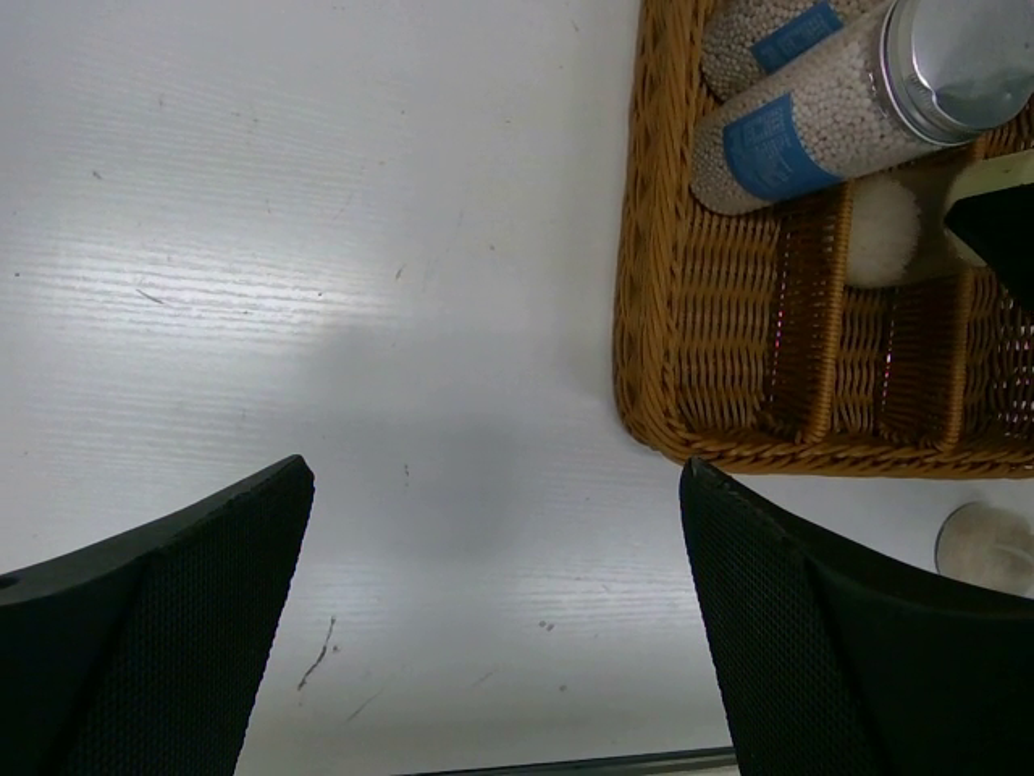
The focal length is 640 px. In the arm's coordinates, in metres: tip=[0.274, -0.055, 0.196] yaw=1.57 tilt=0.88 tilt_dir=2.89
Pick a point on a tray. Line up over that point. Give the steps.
Tray: pixel (711, 406)
Where the gripper would land: (402, 410)
Gap right in the picture ≈ 0.177 m
Gap up in the picture ≈ 0.001 m
Picture right, in the arm's axes = (cos(yaw), sin(yaw)) = (cos(1.57), sin(1.57)) = (0.001, 1.000)
Picture up, in the arm's axes = (-sin(yaw), cos(yaw)) = (-1.000, 0.001)
Move = gap right · picture right + gap up · picture up = 0.177 · (0.001, 1.000) + 0.001 · (-1.000, 0.001) = (-0.001, 0.177) m
New position = tip + move = (0.274, -0.055) + (-0.001, 0.177) = (0.273, 0.122) m
Length of the move = √((-0.001)² + 0.177²) = 0.177 m
Already lined up (within 0.02 m)? 0.177 ≥ 0.02, so no
